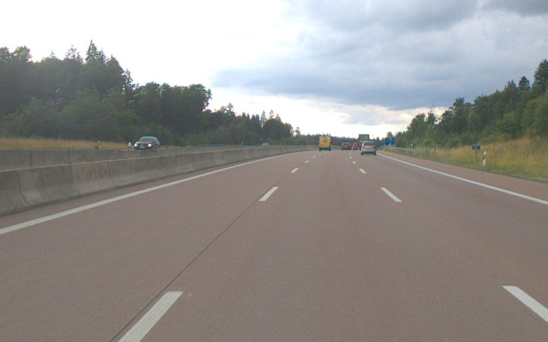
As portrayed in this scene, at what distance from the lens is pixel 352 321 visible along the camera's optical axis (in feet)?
22.0

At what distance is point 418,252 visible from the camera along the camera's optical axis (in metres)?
10.8

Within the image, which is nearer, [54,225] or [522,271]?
[522,271]

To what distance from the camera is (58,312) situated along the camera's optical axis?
710 centimetres

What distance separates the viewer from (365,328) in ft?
21.3

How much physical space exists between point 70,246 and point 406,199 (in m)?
11.4

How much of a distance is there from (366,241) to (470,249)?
1.65 m

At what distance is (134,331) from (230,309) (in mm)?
1086

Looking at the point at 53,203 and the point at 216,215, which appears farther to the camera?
the point at 53,203

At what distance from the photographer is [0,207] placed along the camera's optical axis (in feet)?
51.2

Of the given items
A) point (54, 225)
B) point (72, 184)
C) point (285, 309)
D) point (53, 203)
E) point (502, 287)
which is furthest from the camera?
point (72, 184)

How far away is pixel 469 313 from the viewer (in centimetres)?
700

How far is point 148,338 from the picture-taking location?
6219 millimetres

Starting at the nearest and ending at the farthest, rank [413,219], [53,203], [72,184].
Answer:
[413,219], [53,203], [72,184]

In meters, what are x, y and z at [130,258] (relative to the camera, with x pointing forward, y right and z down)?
(10.27, -1.82, 1.06)

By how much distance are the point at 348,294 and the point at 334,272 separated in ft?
4.70

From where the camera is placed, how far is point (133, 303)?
7529 mm

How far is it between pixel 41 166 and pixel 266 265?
13169 millimetres

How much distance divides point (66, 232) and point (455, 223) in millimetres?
6929

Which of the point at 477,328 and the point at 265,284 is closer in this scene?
the point at 477,328

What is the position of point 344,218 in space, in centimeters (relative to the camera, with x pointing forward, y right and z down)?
(1550, 138, 89)

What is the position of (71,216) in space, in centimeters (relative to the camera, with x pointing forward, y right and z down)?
(1587, -394, 83)

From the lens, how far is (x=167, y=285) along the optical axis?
835 centimetres
